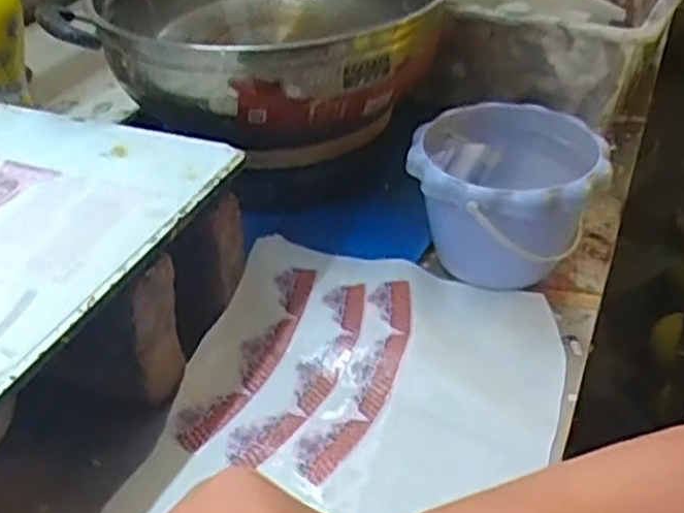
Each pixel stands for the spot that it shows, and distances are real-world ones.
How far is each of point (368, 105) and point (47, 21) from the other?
0.887 ft

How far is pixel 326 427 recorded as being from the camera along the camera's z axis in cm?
56.5

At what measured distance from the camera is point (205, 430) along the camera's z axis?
1.855ft

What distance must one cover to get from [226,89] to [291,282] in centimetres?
17.5

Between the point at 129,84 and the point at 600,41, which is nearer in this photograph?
the point at 129,84

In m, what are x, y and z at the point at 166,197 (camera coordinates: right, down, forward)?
(-0.127, -0.042, 0.567)

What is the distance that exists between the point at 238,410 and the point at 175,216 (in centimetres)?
15.0

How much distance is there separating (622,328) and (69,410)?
1054mm

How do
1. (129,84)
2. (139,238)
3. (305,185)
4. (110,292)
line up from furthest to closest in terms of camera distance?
(305,185), (129,84), (139,238), (110,292)

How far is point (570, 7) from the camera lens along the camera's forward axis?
1.039m

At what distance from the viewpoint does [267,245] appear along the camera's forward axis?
0.707 metres

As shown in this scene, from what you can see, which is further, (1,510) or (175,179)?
(175,179)

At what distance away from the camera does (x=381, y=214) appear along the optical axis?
0.805 meters

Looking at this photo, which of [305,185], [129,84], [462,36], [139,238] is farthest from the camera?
[462,36]

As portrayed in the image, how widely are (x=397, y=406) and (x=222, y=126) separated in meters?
0.277

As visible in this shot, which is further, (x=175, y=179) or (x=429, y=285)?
(x=429, y=285)

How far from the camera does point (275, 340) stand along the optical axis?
2.086 ft

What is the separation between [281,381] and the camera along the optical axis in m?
0.603

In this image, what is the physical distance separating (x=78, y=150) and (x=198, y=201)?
132 millimetres

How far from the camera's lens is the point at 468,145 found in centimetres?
70.7

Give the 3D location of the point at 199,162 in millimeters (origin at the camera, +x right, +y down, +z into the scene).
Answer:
(-108, -71, 597)

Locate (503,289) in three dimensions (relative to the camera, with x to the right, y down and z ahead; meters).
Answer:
(0.139, 0.028, 0.685)

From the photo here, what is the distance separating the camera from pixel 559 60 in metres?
0.872
